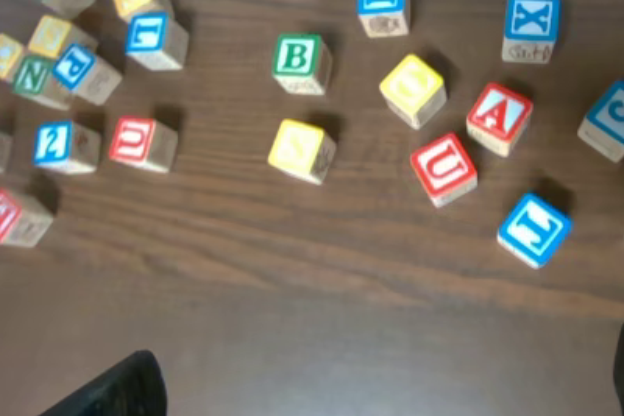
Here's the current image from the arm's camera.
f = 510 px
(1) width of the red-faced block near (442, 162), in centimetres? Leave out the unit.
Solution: 3.0
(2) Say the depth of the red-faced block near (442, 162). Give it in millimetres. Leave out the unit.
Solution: 298
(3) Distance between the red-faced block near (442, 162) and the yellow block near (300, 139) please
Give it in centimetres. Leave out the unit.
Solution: 9.1
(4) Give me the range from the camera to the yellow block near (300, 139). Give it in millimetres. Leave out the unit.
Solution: 321
